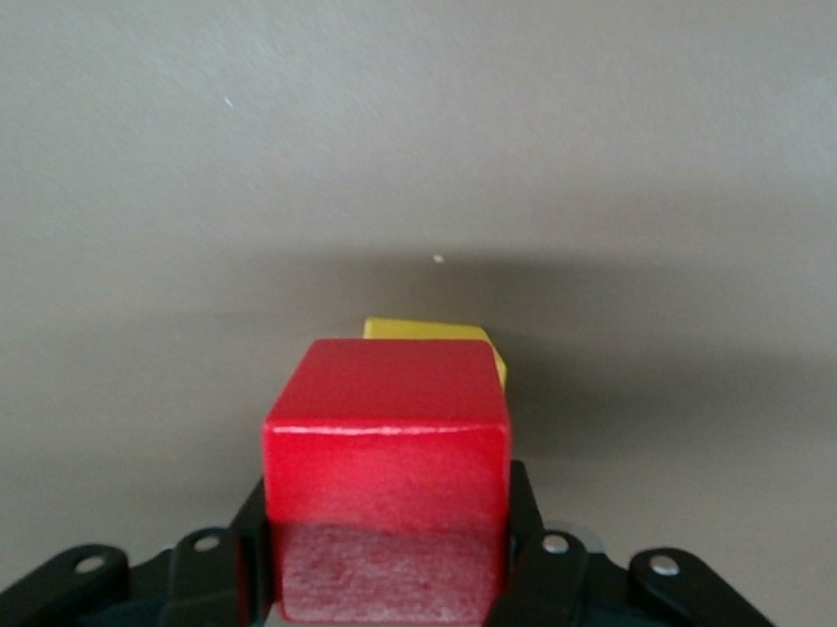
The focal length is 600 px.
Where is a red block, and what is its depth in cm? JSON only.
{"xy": [387, 434], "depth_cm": 12.2}
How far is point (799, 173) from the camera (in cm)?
25.4
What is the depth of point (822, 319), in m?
0.27
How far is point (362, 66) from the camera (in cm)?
23.3
